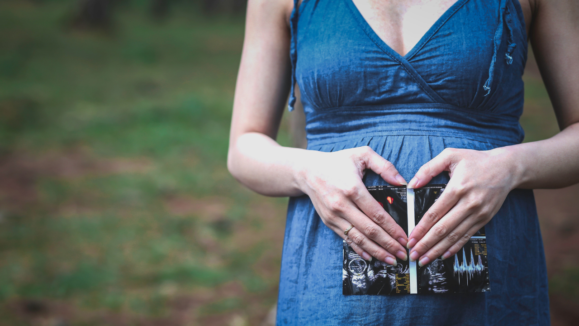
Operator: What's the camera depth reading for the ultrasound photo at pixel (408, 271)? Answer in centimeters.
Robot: 66.6 centimeters
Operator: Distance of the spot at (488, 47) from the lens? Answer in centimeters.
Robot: 70.1 centimeters
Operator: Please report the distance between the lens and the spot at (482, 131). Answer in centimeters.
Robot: 72.8 centimeters
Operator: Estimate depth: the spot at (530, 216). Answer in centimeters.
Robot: 73.7 centimeters
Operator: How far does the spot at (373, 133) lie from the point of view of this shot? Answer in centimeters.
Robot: 73.1 centimeters
